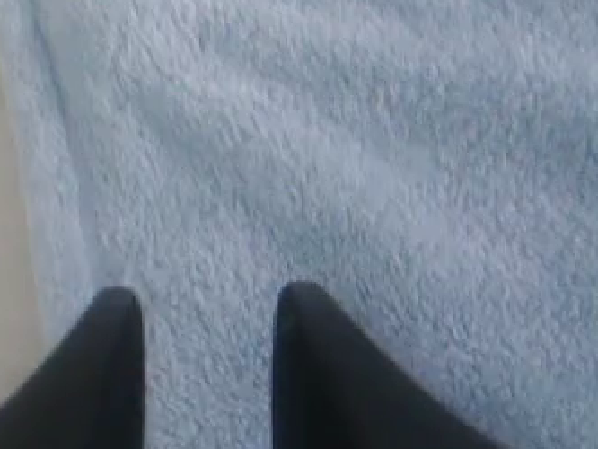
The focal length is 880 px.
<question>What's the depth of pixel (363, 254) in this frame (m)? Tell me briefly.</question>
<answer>0.256 metres.</answer>
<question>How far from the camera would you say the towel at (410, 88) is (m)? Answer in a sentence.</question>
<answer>It's about 0.272 metres away.</answer>
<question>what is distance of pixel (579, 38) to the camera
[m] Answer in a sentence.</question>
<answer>That's 0.274 metres.</answer>
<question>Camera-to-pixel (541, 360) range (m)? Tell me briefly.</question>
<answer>Approximately 0.262 metres.</answer>
